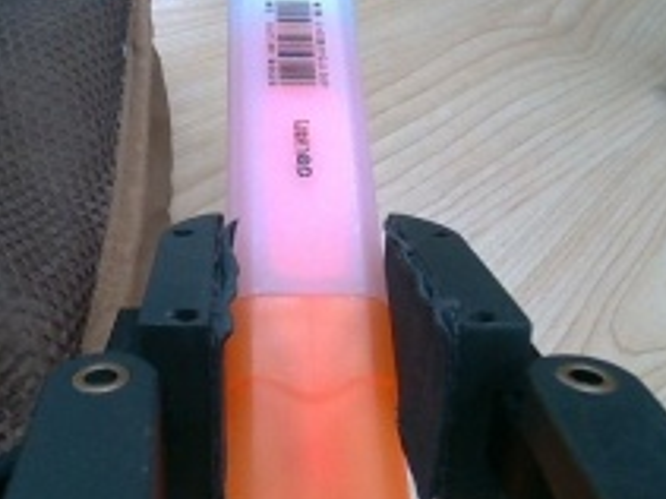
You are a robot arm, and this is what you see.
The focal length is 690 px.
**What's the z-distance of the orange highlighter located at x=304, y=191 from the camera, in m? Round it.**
I'd say 0.11 m.

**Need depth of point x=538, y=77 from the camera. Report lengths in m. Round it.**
Around 0.32 m.

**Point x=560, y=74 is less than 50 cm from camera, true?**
yes

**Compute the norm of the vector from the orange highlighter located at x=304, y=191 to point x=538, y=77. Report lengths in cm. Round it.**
I get 24 cm.

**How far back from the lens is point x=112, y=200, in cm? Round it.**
I'd estimate 17 cm.

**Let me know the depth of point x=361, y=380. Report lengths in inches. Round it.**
About 4 in from the camera.

